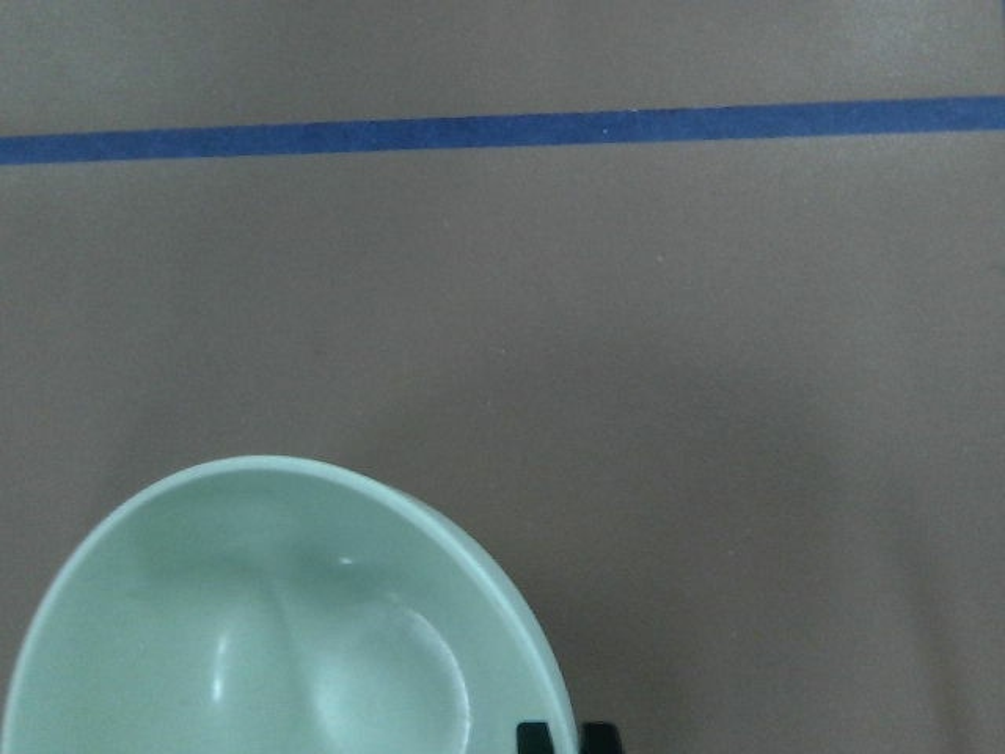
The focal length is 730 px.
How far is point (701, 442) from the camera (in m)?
0.199
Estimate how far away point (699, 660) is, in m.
0.193
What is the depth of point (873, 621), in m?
0.187
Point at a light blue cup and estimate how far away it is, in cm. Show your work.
Pixel: (267, 605)
Edges: (41, 605), (526, 605)
Size in pixels = 526 - 41 = 485 px
Physical size ~ 12.0 cm
Distance = focal length * physical size / size in pixels = 730 * 12.0 / 485 = 18.1 cm
